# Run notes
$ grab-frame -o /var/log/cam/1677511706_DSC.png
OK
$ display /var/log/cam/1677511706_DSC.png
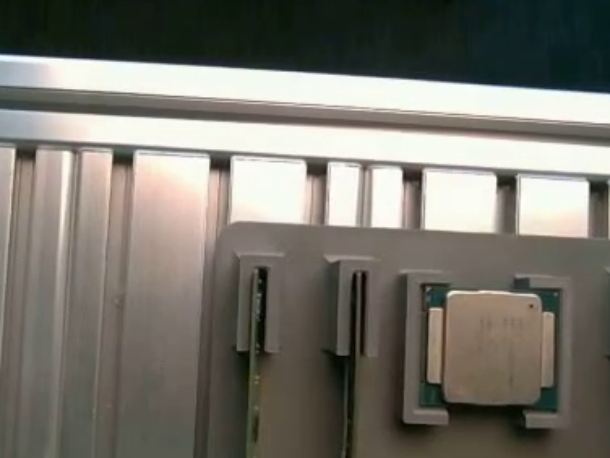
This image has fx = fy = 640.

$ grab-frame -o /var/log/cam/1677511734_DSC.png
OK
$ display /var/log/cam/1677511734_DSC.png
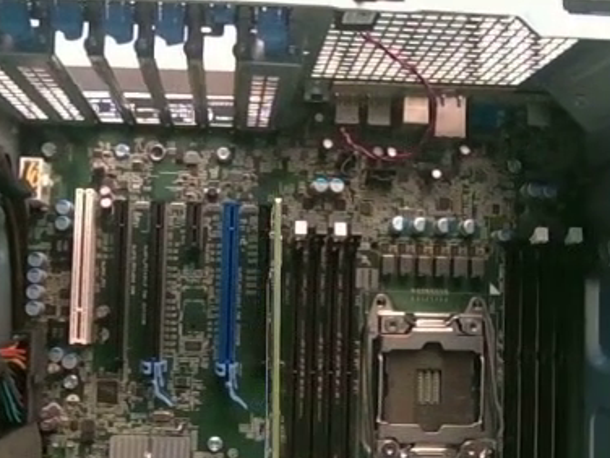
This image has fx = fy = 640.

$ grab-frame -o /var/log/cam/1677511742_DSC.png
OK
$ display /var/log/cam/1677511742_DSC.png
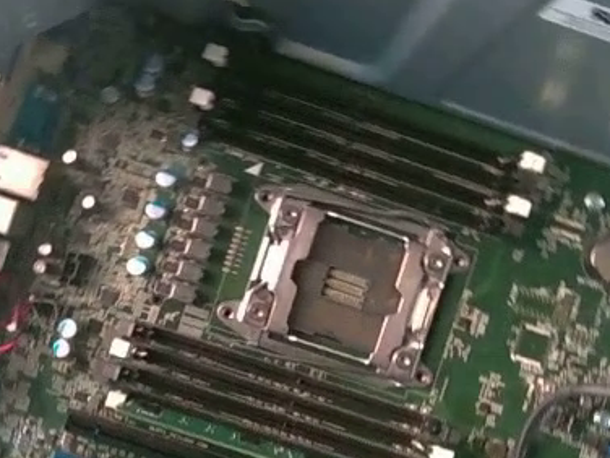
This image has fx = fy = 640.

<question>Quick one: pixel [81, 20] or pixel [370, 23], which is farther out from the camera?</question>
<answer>Pixel [81, 20] is more distant.</answer>
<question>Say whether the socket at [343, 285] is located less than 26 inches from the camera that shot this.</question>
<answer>Yes</answer>
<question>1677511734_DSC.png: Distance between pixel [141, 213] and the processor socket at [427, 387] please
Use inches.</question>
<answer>~7.5 inches</answer>
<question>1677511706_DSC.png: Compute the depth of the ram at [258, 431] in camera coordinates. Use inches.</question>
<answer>9.6 inches or so.</answer>
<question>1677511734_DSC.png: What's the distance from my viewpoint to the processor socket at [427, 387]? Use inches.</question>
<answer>14.5 inches, roughly.</answer>
